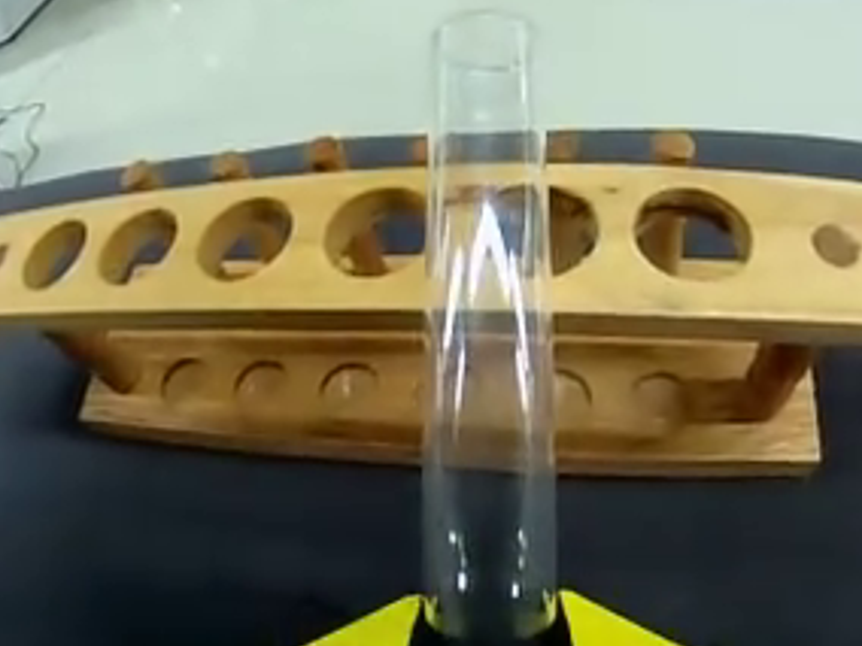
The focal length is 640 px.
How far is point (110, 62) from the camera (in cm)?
189.9
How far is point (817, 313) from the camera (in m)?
0.10
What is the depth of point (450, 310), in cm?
10.0
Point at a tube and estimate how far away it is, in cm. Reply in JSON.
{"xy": [490, 268], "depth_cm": 10.0}
